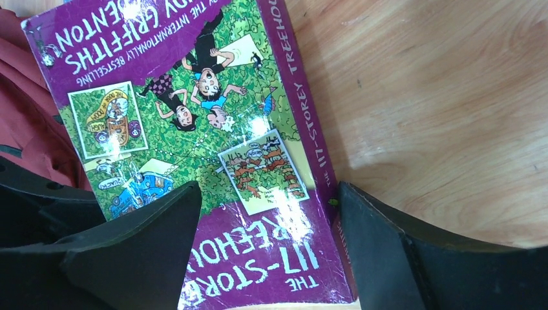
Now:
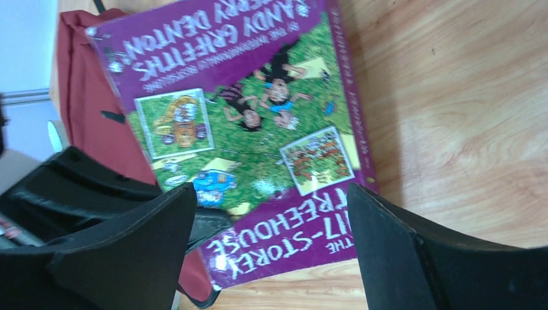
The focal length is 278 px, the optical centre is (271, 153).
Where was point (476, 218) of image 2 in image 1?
hidden
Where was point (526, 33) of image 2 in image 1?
[474, 68]
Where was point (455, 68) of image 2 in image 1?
[389, 108]
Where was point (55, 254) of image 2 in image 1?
on the gripper
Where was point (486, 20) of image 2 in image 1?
[423, 46]
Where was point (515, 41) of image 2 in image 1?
[460, 76]
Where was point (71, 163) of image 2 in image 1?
moved
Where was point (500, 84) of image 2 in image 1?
[445, 133]
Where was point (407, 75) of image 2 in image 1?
[331, 111]
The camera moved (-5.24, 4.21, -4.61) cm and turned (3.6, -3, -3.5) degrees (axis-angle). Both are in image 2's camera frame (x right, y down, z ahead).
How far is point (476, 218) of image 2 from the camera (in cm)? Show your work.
In image 1: hidden, so can't triangulate
Estimated depth ≈ 18.1 cm
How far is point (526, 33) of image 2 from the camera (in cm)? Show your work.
In image 1: (474, 68)
Lens distortion: small
Without the rotation = (474, 68) rotated by (-3.6, 3, 3.5) degrees = (498, 97)
Shift in y = 97 - 33 = 64 px
Pixels from centre = 97 - 153 = -56 px
Depth = (focal length × move down - pixels from centre × move ahead) / shift = (278 × 4.21 - (-56) × (-4.61)) / 64 = (1170.38 - 258.16) / 64 = 912.22 / 64 = 14.3 cm
